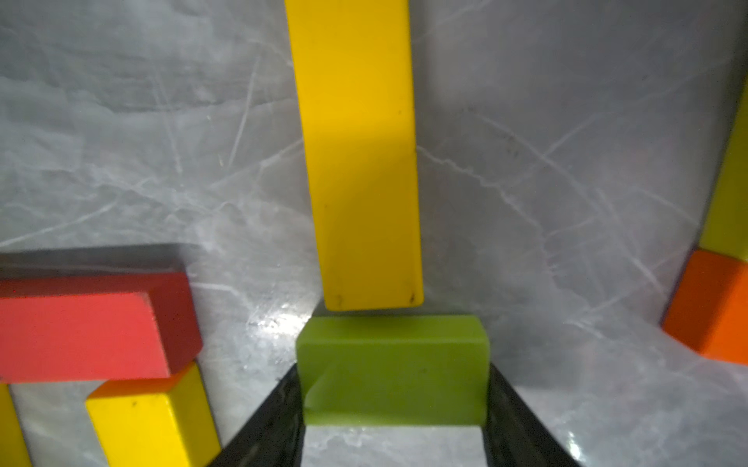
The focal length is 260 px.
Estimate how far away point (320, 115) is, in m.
0.07
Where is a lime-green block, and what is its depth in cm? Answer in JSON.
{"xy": [385, 370], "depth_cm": 7.9}
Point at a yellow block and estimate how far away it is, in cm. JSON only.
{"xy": [349, 37], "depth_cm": 6.3}
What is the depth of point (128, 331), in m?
0.08
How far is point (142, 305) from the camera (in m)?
0.08
